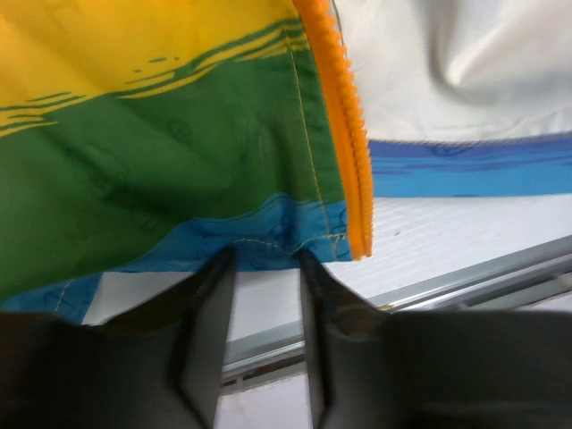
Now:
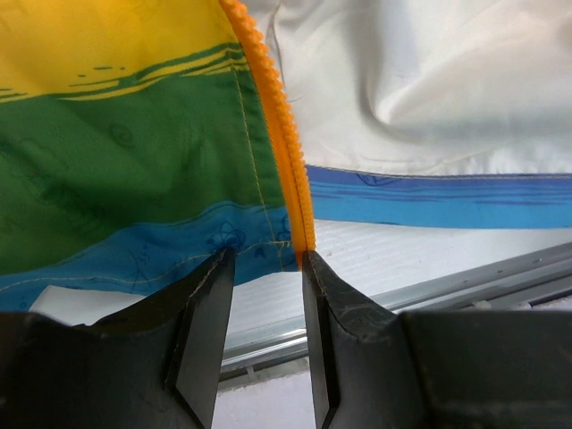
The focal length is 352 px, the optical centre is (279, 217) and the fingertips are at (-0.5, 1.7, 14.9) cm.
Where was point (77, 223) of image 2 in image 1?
[141, 222]
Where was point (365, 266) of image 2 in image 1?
[435, 244]
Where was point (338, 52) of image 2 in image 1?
[404, 7]
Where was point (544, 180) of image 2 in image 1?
out of view
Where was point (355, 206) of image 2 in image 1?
[424, 181]
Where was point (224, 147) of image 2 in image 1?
[282, 135]
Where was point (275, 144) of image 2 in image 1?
[336, 133]
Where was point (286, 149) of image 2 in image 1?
[349, 138]
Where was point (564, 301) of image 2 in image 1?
out of view
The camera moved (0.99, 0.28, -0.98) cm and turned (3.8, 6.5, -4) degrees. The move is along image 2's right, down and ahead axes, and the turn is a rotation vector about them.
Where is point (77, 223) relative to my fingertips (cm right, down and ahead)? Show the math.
Same point in image 1: (141, 222)
Lens distortion: small, but the parallax is too slight for a reliable depth
Depth ≈ 13.3 cm
Right of the camera = (x - centre x) · depth / focal length = (77 - 279) · 13.3 / 352 = -7.6 cm
Down from the camera = (y - centre y) · depth / focal length = (223 - 217) · 13.3 / 352 = 0.2 cm
From the fingertips = (right, down, depth) - fingertips = (-7.6, 0.2, 13.3) - (-0.5, 1.7, 14.9) = (-7.1, -1.5, -1.6) cm
Is that point where the fingertips would close? no
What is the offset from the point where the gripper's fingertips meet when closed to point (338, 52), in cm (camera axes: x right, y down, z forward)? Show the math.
Same point in image 1: (404, 7)
Lens distortion: small
Corrected for the turn = (404, 7) rotated by (-3.8, -6.5, 4) degrees = (370, 51)
Shift in x = 370 - 338 = 32 px
Pixels from centre = 370 - 279 = 91 px
Depth = (focal length · move right - pixels from centre · move ahead) / shift = (352 · 0.99 - 91 · (-0.98)) / 32 = (348.48 - (-89.18)) / 32 = 437.66 / 32 = 13.7 cm
Right of the camera = (x - centre x) · depth / focal length = (338 - 279) · 13.7 / 352 = 2.3 cm
Down from the camera = (y - centre y) · depth / focal length = (52 - 217) · 13.7 / 352 = -6.4 cm
From the fingertips = (right, down, depth) - fingertips = (2.3, -6.4, 13.7) - (-0.5, 1.7, 14.9) = (2.8, -8.1, -1.2) cm
Is that point where the fingertips would close? no
